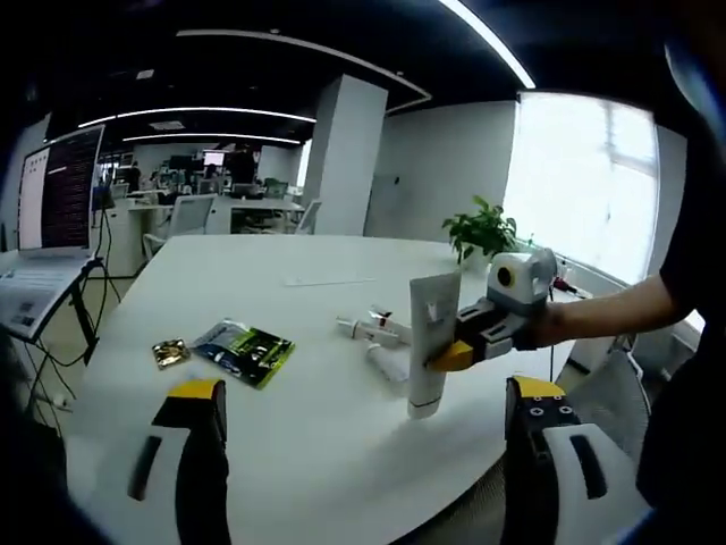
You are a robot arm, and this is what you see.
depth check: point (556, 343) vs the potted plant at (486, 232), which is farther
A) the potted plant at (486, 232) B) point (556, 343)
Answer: A)
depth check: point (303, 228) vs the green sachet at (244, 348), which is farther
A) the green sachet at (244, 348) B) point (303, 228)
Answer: B)
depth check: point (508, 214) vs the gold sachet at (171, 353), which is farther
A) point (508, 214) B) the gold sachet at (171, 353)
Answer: A)
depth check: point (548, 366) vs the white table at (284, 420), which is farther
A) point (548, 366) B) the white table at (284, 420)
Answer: A)
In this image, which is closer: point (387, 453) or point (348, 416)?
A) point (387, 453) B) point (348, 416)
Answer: A)
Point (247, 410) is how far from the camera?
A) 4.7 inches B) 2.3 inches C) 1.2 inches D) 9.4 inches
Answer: D)
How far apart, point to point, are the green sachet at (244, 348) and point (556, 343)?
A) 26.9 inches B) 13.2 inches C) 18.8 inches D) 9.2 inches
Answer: C)
